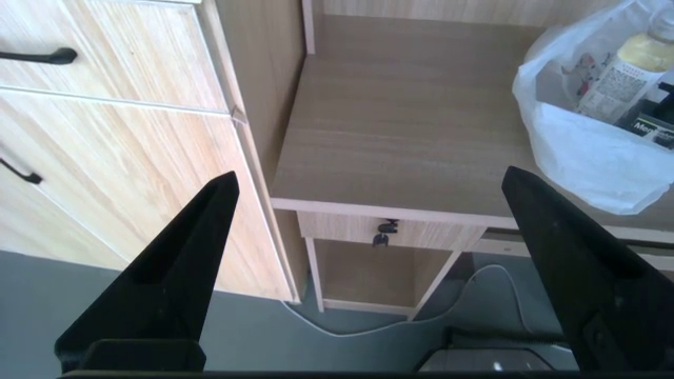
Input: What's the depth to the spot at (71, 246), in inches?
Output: 37.7 in
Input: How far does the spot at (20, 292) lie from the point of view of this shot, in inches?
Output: 45.0 in
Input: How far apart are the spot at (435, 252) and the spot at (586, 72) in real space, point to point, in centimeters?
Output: 44.9 cm
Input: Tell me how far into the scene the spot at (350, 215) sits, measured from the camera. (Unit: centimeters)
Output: 52.2 cm
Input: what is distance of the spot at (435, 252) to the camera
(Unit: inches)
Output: 31.4 in
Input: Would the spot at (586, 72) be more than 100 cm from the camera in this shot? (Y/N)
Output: N
